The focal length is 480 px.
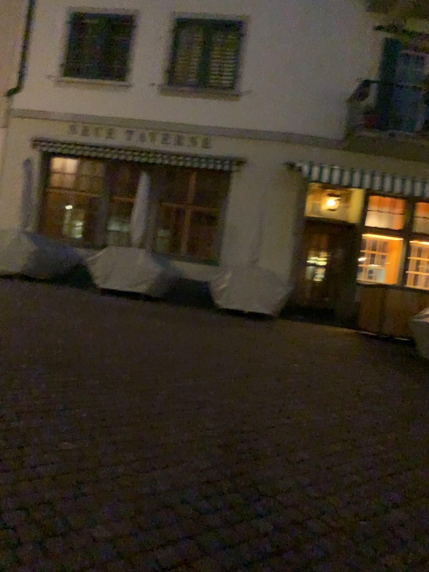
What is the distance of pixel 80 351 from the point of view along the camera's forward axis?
456 centimetres

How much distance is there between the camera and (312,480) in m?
2.72

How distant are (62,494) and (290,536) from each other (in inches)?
42.0

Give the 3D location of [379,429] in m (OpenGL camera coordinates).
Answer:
(1.30, -1.17, -3.73)

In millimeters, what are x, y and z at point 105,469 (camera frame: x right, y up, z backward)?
(-569, -992, -2490)

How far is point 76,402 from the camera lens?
131 inches

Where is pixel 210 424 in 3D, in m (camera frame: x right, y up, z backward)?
(-0.03, -1.01, -3.31)

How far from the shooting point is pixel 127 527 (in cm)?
205

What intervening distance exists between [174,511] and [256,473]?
0.66 m

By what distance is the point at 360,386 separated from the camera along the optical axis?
4859mm

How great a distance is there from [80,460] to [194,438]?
78cm

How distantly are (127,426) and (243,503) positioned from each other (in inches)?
39.2

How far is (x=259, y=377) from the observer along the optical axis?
15.3ft

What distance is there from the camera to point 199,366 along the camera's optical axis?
4.77 meters

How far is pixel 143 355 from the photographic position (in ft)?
15.9

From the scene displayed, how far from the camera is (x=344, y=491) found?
104 inches
